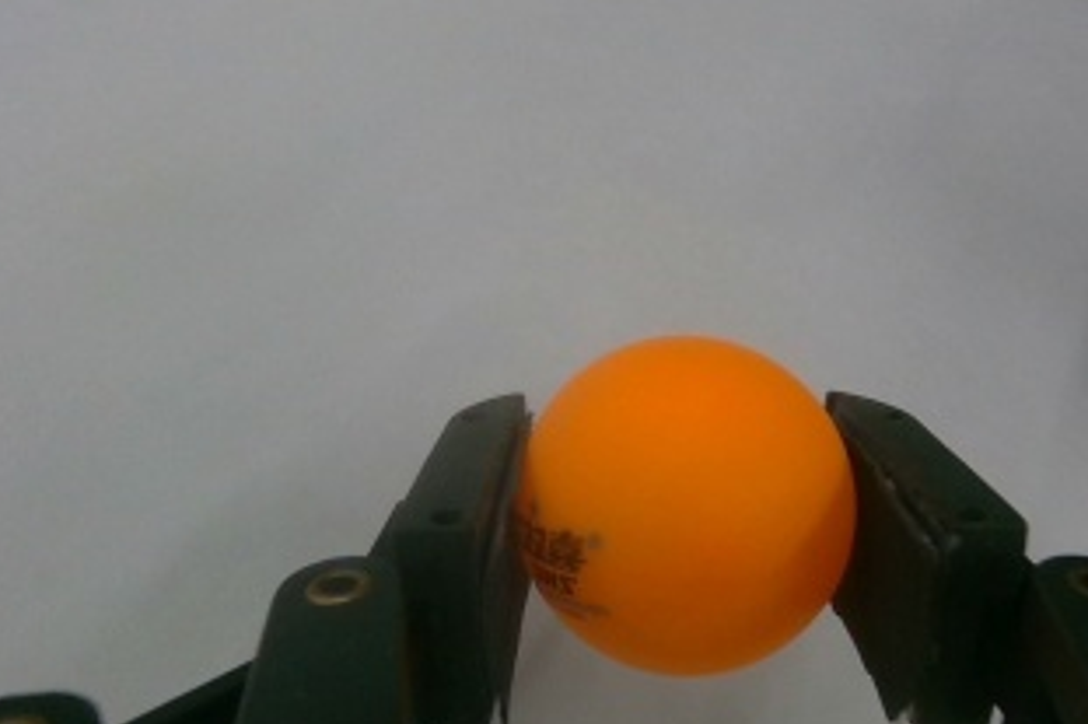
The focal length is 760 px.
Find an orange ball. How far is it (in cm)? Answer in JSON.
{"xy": [687, 487], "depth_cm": 6.2}
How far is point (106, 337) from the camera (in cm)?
14.4
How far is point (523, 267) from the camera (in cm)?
17.5
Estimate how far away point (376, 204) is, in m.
0.175
